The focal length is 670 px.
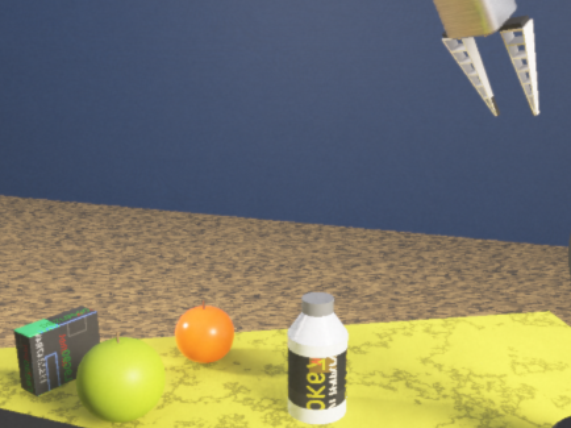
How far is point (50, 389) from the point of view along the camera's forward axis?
0.69 metres

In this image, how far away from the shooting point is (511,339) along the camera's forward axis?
796 mm

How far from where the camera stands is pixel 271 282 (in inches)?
114.36

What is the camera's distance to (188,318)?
72.6 centimetres

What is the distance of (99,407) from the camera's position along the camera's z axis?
595 millimetres

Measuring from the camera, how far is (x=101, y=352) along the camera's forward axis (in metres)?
0.61

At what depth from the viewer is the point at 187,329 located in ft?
2.36
